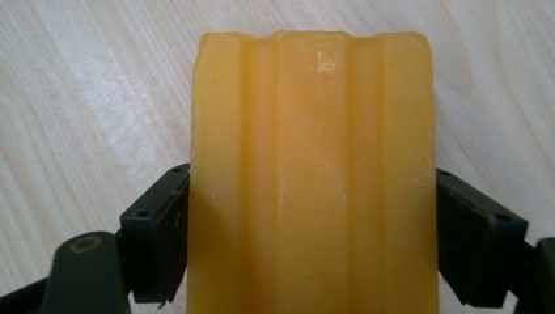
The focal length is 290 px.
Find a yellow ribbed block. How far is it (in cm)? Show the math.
Pixel: (313, 204)
Edge pixels: (191, 172), (433, 172)
Size in the image = 433 - 191 = 242 px
Actual size ≈ 6.7 cm
Depth = focal length × actual size / size in the image = 290 × 6.7 / 242 = 8.0 cm
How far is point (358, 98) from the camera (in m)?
0.077
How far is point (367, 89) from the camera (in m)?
0.077
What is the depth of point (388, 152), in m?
0.076
